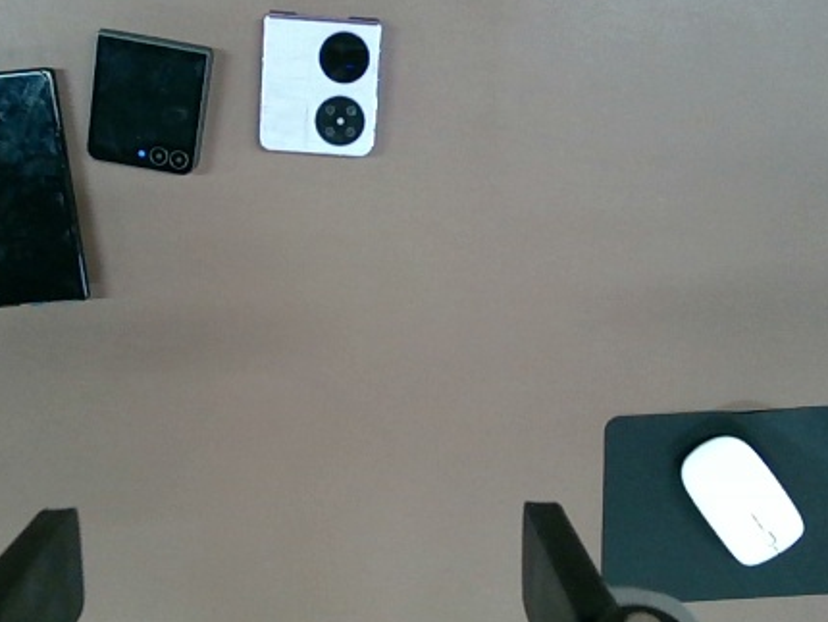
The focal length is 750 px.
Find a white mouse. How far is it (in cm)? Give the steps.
Pixel: (742, 499)
Edge pixels: (709, 522), (773, 474)
Apparent size = √((773 - 709)² + (522 - 474)²) = 80 px
True size ≈ 5.7 cm
Distance = focal length × true size / apparent size = 750 × 5.7 / 80 = 53.4 cm
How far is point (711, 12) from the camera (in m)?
0.476
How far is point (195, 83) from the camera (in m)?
0.476
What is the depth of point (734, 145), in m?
0.496
